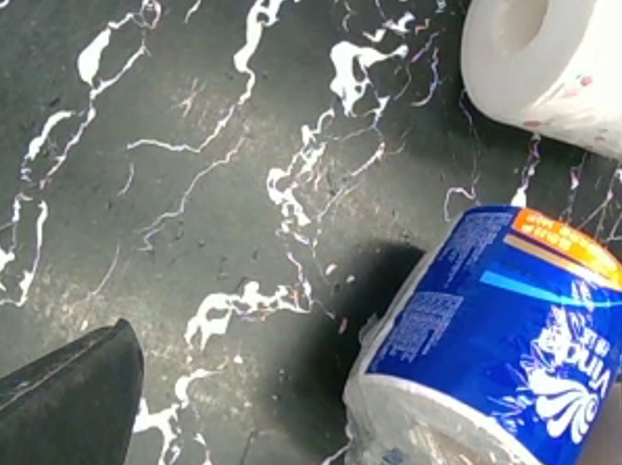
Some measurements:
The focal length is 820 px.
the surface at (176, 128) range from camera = 37.7 centimetres
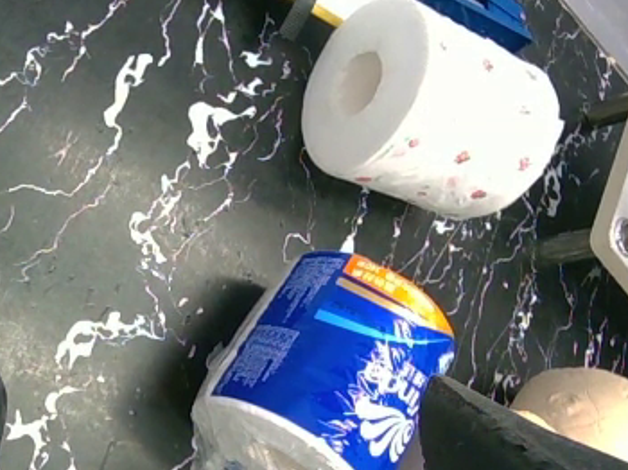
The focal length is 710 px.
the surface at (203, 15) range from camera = 43.0 centimetres
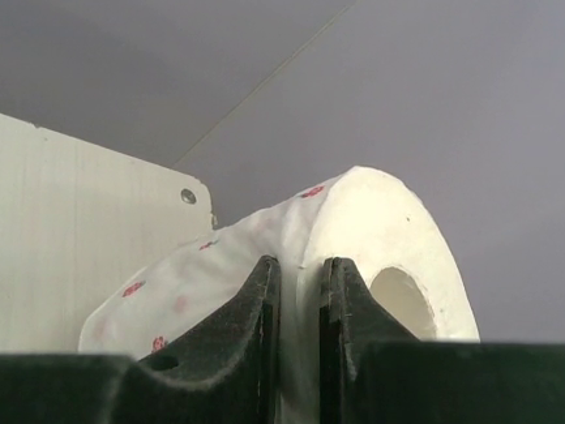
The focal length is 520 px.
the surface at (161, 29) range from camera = 42.6 centimetres
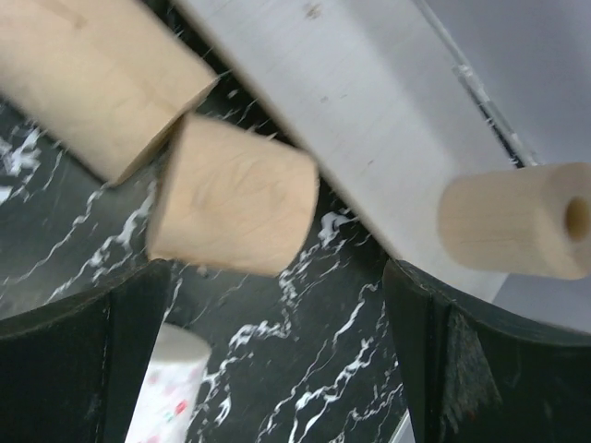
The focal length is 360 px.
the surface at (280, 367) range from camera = 38.6 centimetres
